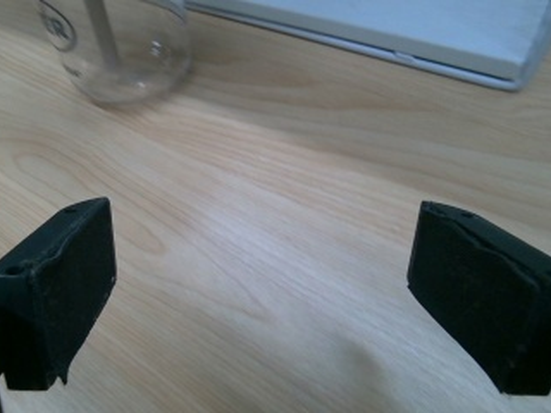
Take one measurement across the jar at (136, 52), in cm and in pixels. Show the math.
Real size ≈ 6.8 cm
Edges: (57, 52), (190, 52)
Apparent size = 190 - 57 = 133 px
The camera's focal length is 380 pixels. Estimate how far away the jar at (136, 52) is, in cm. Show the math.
Distance from the camera = focal length · real size / apparent size = 380 · 6.8 / 133 = 19.4 cm
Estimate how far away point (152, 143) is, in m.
0.189
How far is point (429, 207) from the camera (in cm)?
8.8
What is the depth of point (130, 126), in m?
0.199
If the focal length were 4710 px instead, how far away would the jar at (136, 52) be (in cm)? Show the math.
Distance from the camera = focal length · real size / apparent size = 4710 · 6.8 / 133 = 240.8 cm
